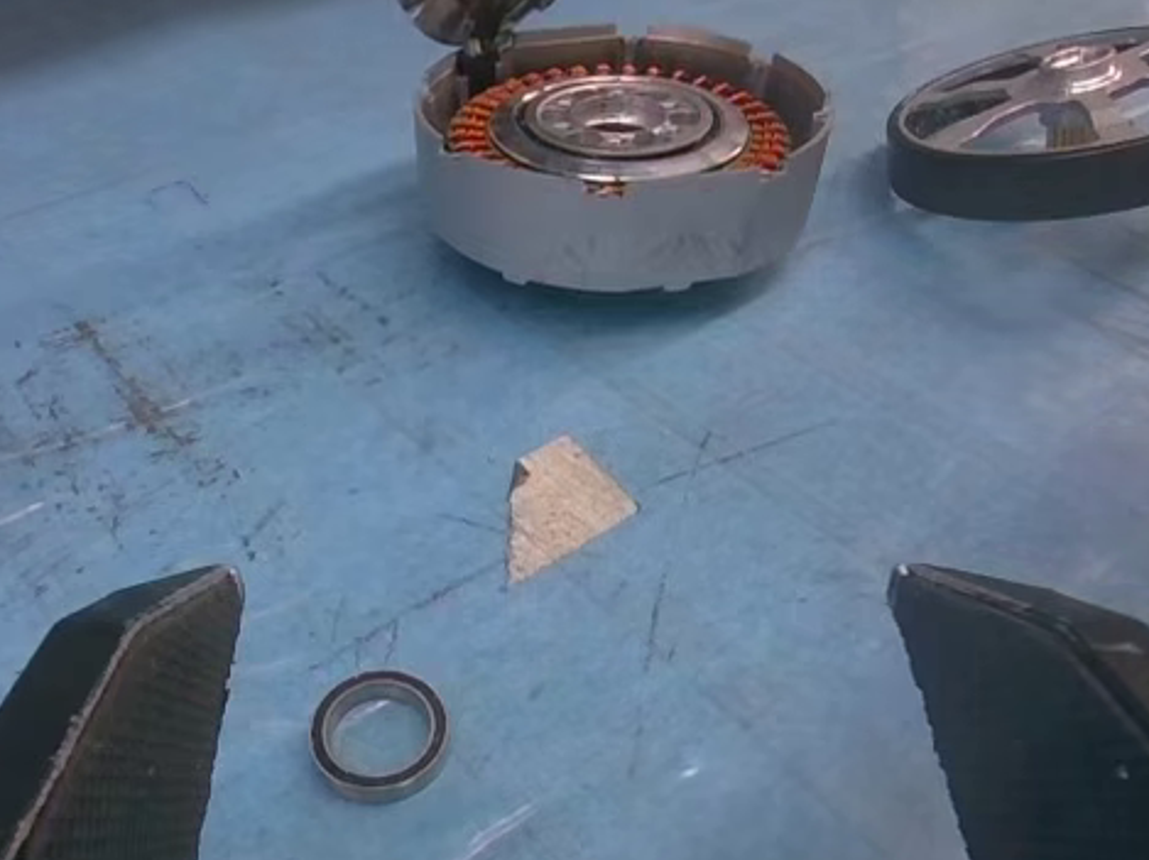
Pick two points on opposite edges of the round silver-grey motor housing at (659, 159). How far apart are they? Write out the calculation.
Physical span ≈ 8.8 cm
Opposite edges: (420, 159), (821, 159)
Apparent span = 821 − 420 = 401 px
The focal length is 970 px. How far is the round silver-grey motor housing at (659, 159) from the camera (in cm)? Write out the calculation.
Distance from the camera = focal length × physical span ÷ apparent span = 970 × 8.8 ÷ 401 = 21.3 cm
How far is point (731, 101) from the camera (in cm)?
22.8
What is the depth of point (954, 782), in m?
0.096
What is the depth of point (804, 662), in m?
0.149
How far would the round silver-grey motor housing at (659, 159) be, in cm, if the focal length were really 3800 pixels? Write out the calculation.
Distance from the camera = focal length × physical span ÷ apparent span = 3800 × 8.8 ÷ 401 = 83.4 cm
